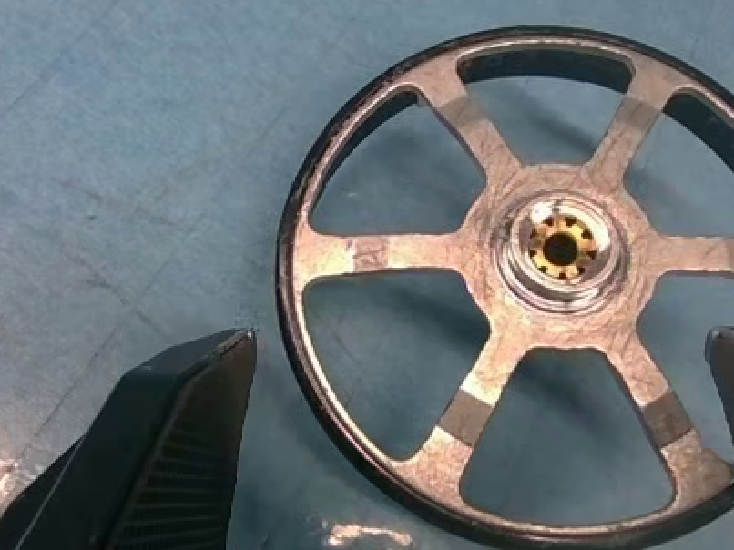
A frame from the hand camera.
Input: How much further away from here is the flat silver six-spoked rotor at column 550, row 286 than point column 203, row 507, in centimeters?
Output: 3.3
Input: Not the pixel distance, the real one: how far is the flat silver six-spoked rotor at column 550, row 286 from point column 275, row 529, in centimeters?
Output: 5.8
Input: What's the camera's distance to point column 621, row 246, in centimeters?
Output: 11.4
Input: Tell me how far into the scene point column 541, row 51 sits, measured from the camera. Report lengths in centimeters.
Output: 12.5
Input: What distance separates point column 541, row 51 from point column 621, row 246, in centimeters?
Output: 3.8
